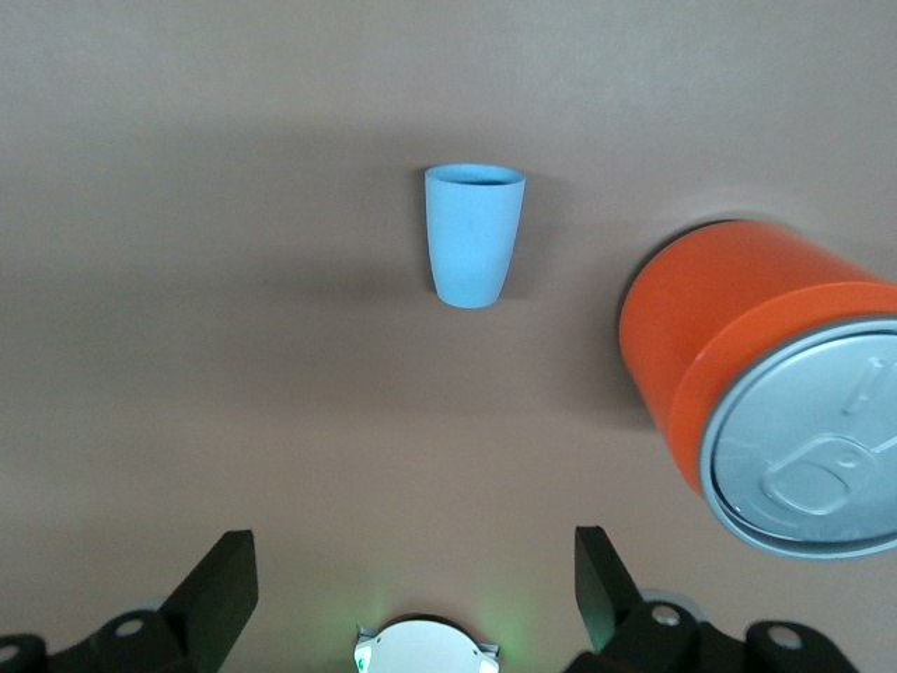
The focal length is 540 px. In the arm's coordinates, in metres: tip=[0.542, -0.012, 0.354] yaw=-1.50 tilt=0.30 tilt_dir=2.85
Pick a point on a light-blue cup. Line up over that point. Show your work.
Light-blue cup: pixel (474, 199)
Spot straight below the gripper: (475, 270)
Error right in the picture ~ 0.000 m
Error up in the picture ~ 0.056 m
Picture right, in the arm's axes = (cos(yaw), sin(yaw)) = (cos(-1.50), sin(-1.50)) = (0.071, -0.997)
Picture up, in the arm's axes = (-sin(yaw), cos(yaw)) = (0.997, 0.071)
Move = error right * picture right + error up * picture up = 0.000 * (0.071, -0.997) + 0.056 * (0.997, 0.071) = (0.056, 0.004) m
Goal = tip + move = (0.542, -0.012) + (0.056, 0.004) = (0.598, -0.008) m
Distance to move = sqrt(0.056**2 + 0.004**2) = 0.056 m
Already lined up (within 0.02 m)? 0.056 >= 0.02, so no
